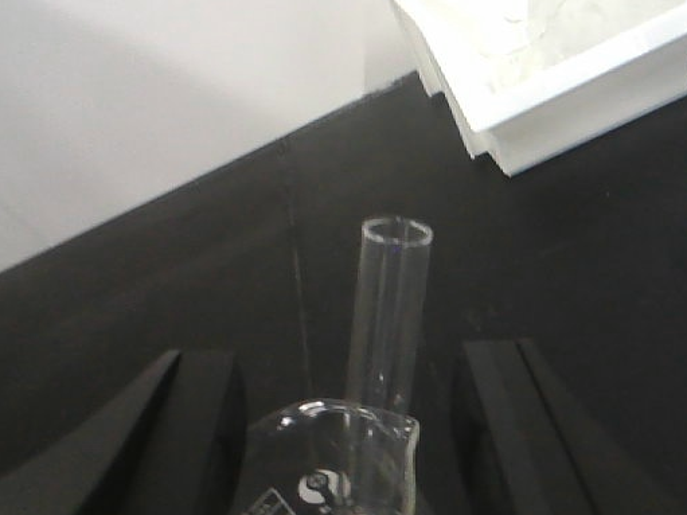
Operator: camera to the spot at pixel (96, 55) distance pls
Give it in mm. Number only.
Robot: 636
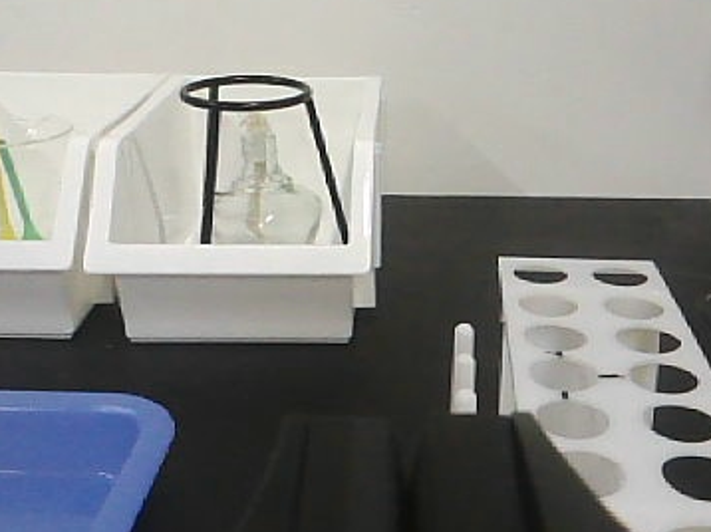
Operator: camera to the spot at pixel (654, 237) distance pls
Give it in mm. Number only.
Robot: 715
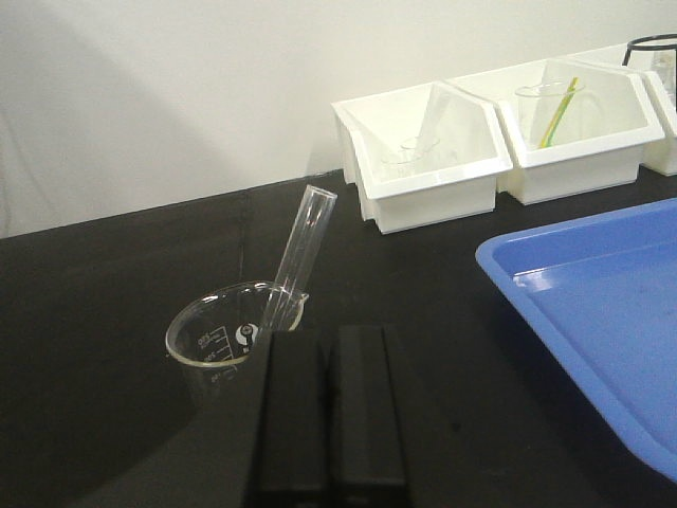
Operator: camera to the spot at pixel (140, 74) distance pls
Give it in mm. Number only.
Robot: 735
